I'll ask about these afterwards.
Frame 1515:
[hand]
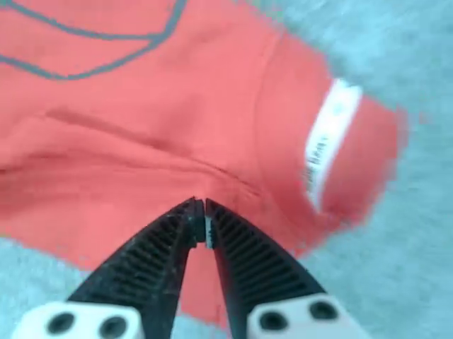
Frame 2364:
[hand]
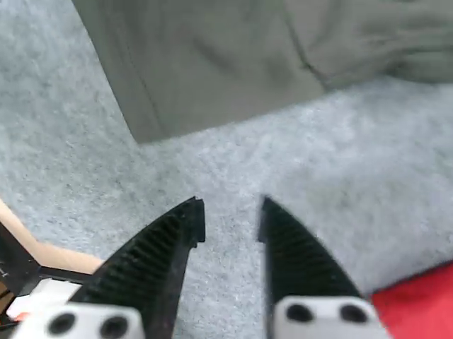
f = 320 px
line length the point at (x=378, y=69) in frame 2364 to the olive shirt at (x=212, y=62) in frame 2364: 8.0 centimeters.
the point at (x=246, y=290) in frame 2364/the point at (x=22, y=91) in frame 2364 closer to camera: The point at (x=22, y=91) in frame 2364.
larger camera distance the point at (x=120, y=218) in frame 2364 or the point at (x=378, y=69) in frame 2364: The point at (x=120, y=218) in frame 2364.
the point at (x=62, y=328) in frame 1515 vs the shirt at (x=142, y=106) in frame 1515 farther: The shirt at (x=142, y=106) in frame 1515.
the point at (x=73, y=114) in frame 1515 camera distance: 13.6 centimeters.
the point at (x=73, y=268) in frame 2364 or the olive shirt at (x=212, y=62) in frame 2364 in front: The olive shirt at (x=212, y=62) in frame 2364.
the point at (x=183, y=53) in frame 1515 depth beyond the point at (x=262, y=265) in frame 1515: 3.8 centimeters.
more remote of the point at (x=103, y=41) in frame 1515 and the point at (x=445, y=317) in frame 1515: The point at (x=445, y=317) in frame 1515.
